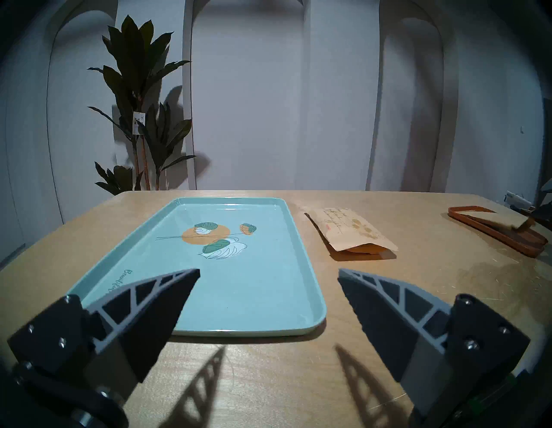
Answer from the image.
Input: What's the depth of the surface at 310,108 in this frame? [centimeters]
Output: 136.5
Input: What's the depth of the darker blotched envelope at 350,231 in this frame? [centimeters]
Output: 28.9
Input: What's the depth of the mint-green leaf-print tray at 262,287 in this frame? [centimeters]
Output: 20.9
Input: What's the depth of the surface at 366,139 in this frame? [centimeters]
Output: 146.7
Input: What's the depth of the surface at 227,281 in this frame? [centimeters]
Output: 21.5
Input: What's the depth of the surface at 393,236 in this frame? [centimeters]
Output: 33.2
